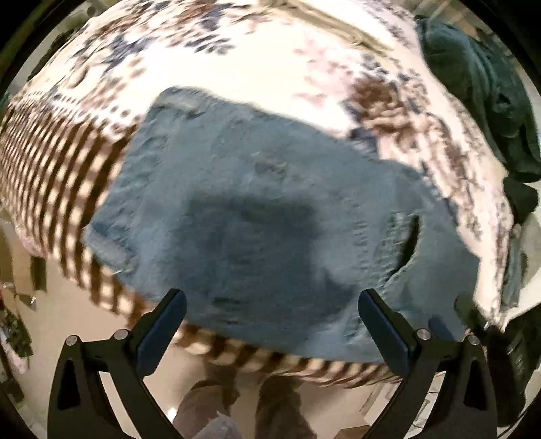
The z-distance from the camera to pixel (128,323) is 15.1 cm.
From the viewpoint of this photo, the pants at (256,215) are 17.3 cm away.
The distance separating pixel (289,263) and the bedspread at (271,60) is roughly 25.4 cm.
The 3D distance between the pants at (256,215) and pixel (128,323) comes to 16.5 cm.
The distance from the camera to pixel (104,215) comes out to 14.0 cm.
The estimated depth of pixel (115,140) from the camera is 15.8 cm.
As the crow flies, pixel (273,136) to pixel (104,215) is 17.4 cm.
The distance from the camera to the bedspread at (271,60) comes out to 20.9 cm.
